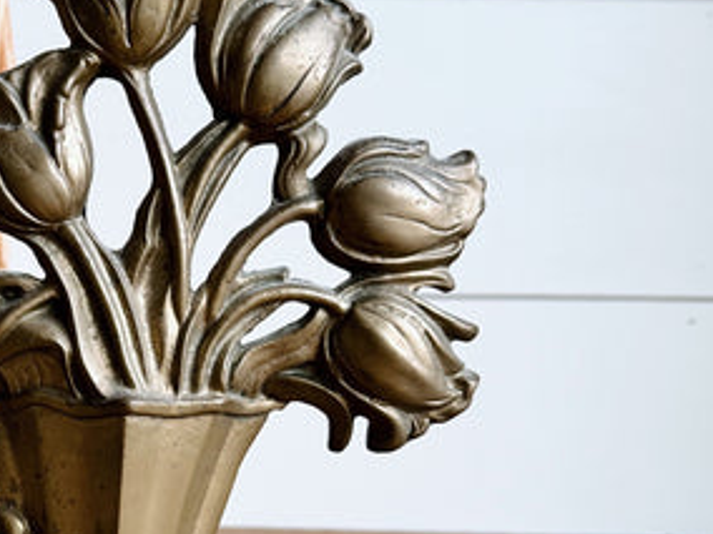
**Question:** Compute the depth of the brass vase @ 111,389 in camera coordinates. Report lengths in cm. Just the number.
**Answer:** 52.9

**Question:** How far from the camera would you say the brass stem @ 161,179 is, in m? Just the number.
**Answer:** 0.538

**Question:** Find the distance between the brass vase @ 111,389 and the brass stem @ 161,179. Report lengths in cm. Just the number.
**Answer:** 5.6

